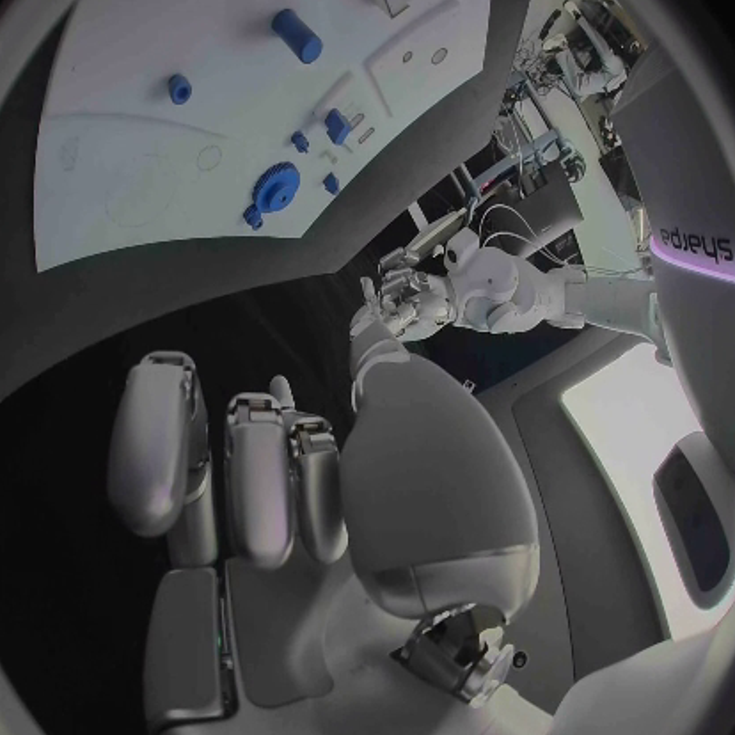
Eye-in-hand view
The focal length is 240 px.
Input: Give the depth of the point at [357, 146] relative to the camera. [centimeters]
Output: 27.1
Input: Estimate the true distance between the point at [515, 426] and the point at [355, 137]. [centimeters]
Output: 268.5
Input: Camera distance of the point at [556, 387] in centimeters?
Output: 223.0
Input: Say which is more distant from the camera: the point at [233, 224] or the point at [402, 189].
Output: point at [402, 189]
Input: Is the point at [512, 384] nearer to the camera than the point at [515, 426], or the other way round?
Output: point at [515, 426]
